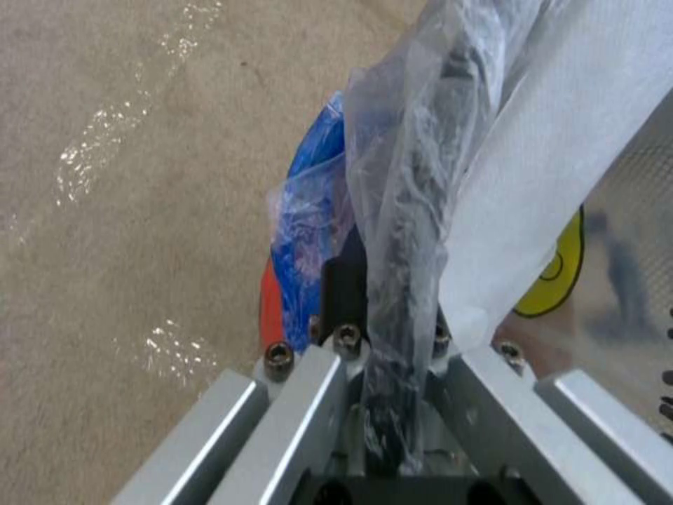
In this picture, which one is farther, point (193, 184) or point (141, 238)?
point (193, 184)

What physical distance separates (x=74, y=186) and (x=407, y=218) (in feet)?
1.359

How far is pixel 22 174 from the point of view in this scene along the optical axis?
354mm

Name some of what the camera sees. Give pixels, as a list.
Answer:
- clear bag (399, 211)

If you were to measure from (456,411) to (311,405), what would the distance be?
0.128 feet

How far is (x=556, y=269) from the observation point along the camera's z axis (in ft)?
0.688

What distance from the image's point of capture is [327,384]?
0.078m

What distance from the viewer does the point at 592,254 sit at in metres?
0.196

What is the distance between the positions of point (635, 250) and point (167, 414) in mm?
369

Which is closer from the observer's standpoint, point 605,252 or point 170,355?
point 605,252

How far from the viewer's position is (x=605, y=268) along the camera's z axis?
0.632 feet

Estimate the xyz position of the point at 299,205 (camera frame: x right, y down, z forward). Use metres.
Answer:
(-0.016, -0.015, 0.153)

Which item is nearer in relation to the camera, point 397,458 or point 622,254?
point 397,458

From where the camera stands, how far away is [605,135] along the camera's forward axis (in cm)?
12.3

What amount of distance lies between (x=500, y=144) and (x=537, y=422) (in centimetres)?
7.2

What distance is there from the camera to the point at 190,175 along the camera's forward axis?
1.391 feet

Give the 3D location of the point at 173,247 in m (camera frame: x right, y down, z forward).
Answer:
(-0.182, -0.002, 0.384)

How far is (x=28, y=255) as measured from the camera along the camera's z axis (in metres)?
0.330
